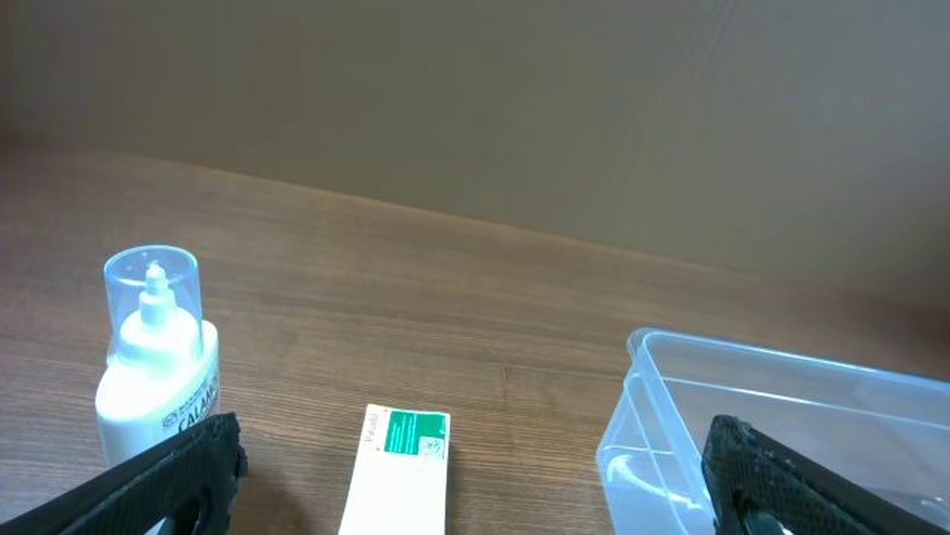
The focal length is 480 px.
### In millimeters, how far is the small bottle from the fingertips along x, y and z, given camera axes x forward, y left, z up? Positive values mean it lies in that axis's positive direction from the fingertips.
[91, 124, -15]

